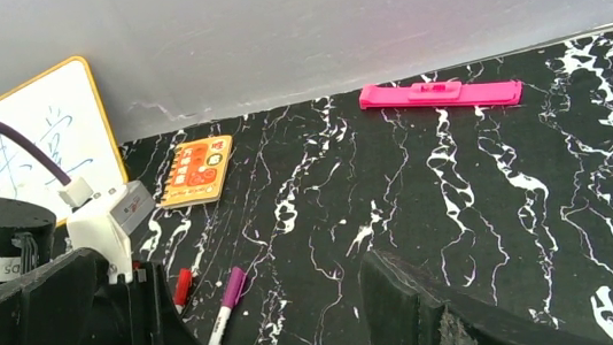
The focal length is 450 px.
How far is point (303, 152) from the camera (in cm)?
51.4
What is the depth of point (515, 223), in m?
0.359
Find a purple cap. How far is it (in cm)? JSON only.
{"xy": [233, 290], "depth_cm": 42.5}
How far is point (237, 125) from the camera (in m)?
0.599
